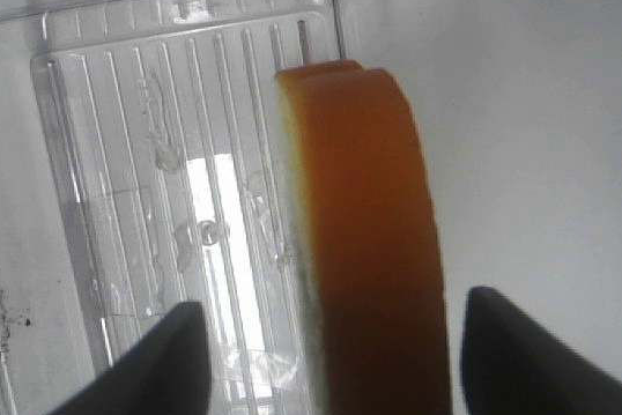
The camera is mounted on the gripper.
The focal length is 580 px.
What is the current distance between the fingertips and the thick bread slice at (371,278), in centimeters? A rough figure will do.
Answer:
4 centimeters.
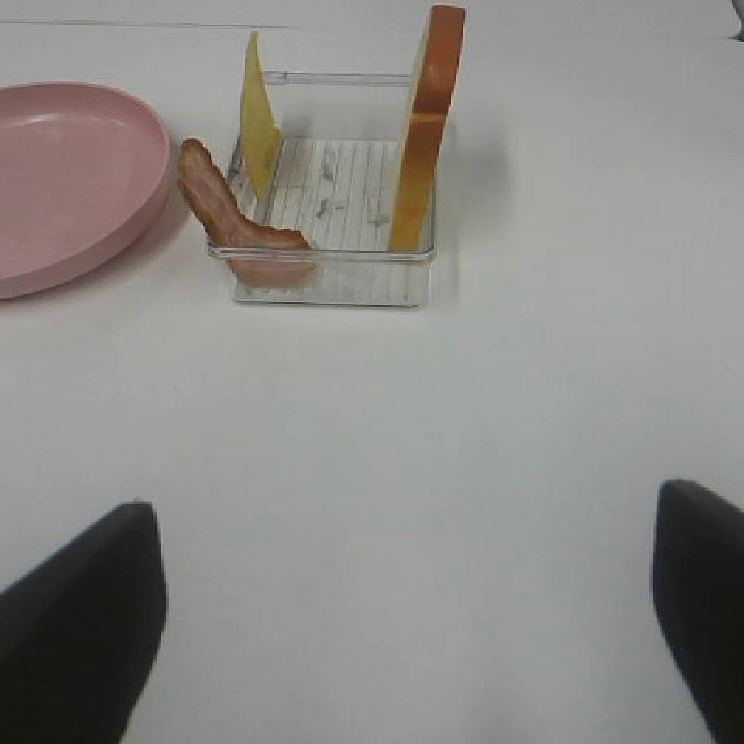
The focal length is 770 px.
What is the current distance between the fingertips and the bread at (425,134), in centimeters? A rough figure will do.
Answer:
34 centimeters.
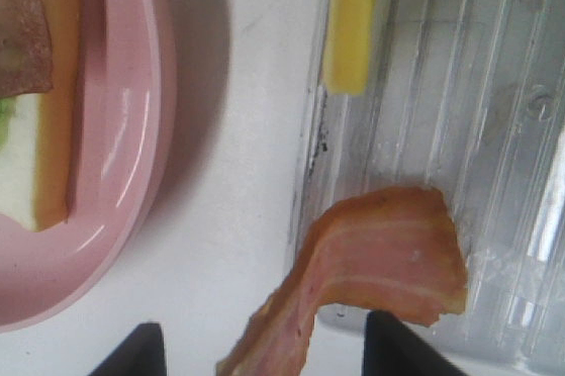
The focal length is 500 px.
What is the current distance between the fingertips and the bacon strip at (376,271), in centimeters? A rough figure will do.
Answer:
7 centimeters.
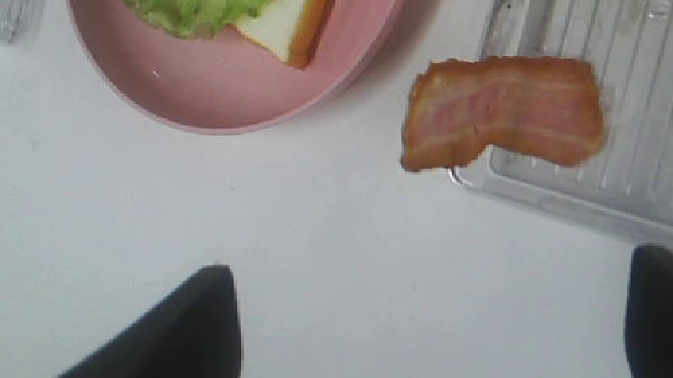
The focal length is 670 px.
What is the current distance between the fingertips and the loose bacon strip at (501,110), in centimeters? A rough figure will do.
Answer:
20 centimeters.
